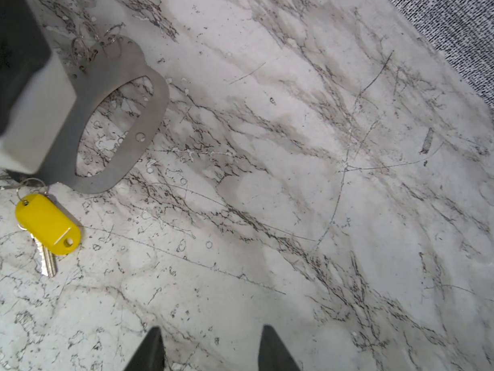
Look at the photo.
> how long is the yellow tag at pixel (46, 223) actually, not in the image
I make the yellow tag at pixel (46, 223) about 0.048 m.
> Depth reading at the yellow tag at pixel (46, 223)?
Maybe 0.186 m.
